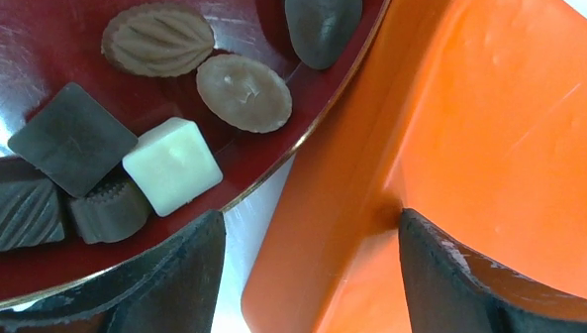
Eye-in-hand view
depth of the surface at column 61, row 170 (cm) ... 14
Euclidean the surface at column 263, row 239–the surface at column 499, row 25 (cm) ... 13
the surface at column 454, row 291 vs the surface at column 42, row 291 farther ... surface at column 42, row 291
greater camera distance (the surface at column 263, row 239, the surface at column 499, row 25) ... surface at column 263, row 239
